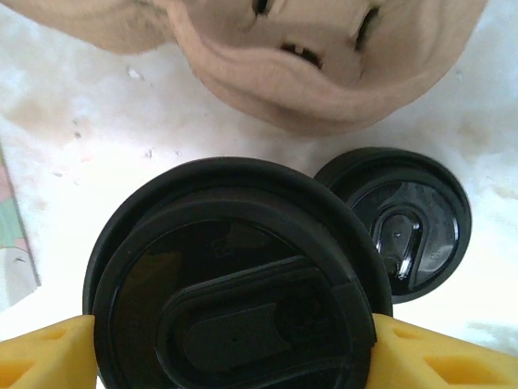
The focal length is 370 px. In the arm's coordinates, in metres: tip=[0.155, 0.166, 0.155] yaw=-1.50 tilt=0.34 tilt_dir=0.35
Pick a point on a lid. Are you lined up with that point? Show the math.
Lid: at (408, 200)
Going straight down, the gripper lands at: (229, 335)
Gap right in the picture ≈ 0.082 m
Gap up in the picture ≈ 0.022 m
Picture right, in the arm's axes = (cos(yaw), sin(yaw)) = (cos(-1.50), sin(-1.50)) = (0.071, -0.997)
Picture up, in the arm's axes = (-sin(yaw), cos(yaw)) = (0.997, 0.071)
Move = gap right * picture right + gap up * picture up = 0.082 * (0.071, -0.997) + 0.022 * (0.997, 0.071) = (0.028, -0.080) m
New position = tip + move = (0.155, 0.166) + (0.028, -0.080) = (0.183, 0.086) m
Length of the move = sqrt(0.028^2 + (-0.080)^2) = 0.085 m
Lined up (within 0.02 m)? 0.085 >= 0.02, so no
